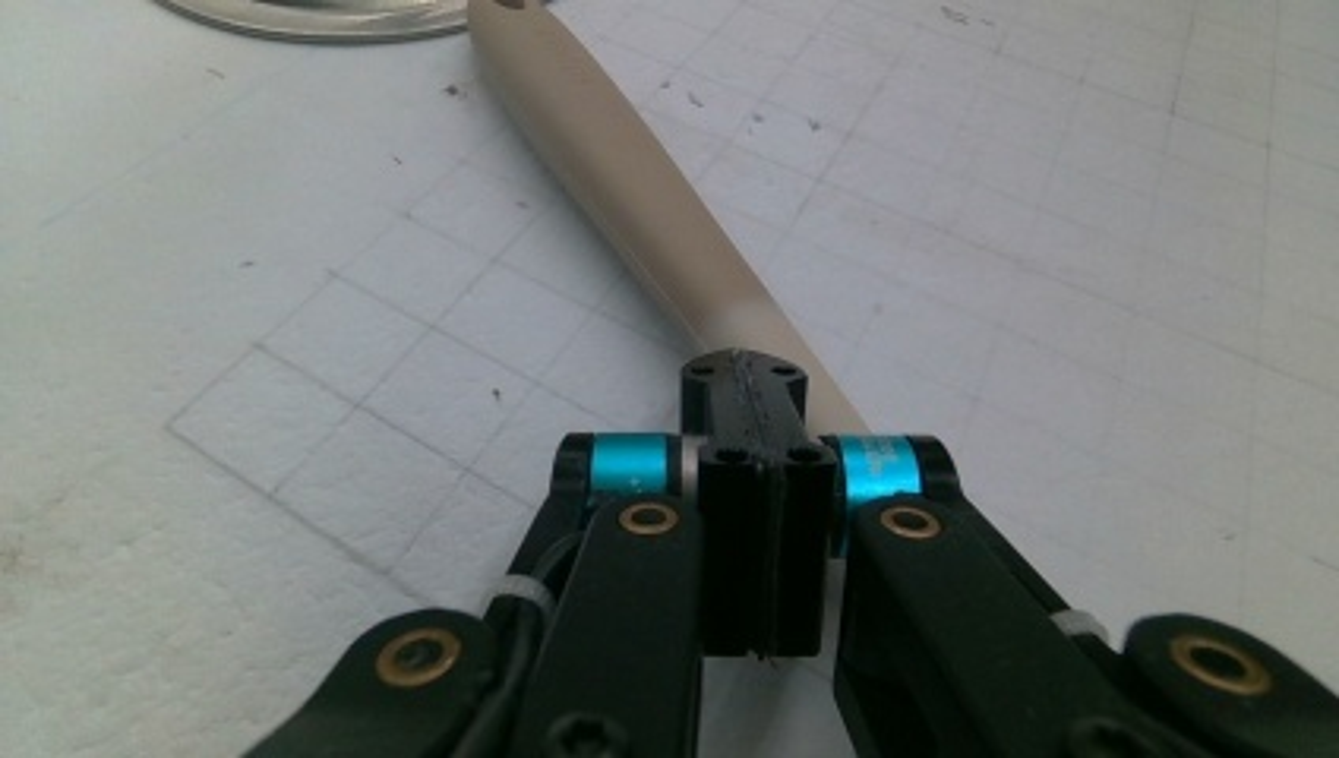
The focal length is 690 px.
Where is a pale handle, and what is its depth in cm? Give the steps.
Location: (598, 146)
Endpoints: (620, 254), (695, 196)
Size in the image = √((695 - 620)² + (254 - 196)²) = 95 px
True size ≈ 1.8 cm
Depth = focal length × true size / size in the image = 690 × 1.8 / 95 = 13.1 cm
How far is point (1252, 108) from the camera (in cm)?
18.7
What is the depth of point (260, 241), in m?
0.138
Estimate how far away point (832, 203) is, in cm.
15.5
